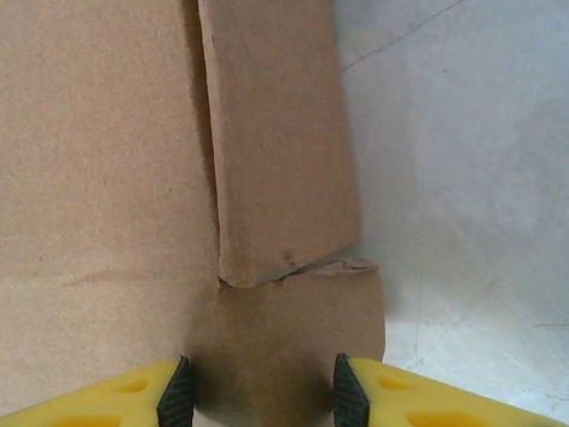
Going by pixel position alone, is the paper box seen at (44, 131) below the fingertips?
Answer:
no
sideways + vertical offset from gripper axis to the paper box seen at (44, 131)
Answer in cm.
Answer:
left: 5.2 cm; up: 3.8 cm
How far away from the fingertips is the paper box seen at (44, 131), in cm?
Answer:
7.7 cm
